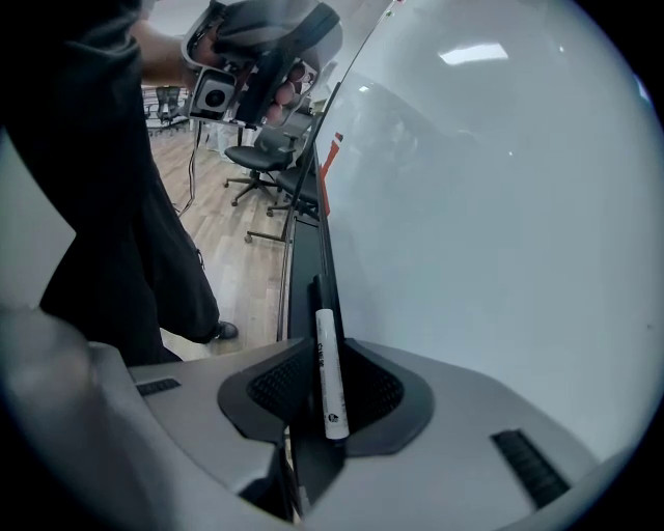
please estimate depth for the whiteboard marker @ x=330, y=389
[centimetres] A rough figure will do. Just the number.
10

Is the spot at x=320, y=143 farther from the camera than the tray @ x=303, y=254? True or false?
True.

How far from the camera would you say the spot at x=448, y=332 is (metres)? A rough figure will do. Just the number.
0.07

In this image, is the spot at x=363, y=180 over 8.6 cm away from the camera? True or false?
True.

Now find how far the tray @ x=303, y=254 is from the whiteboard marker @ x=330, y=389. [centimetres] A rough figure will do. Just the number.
14

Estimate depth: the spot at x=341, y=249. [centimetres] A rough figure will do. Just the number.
18

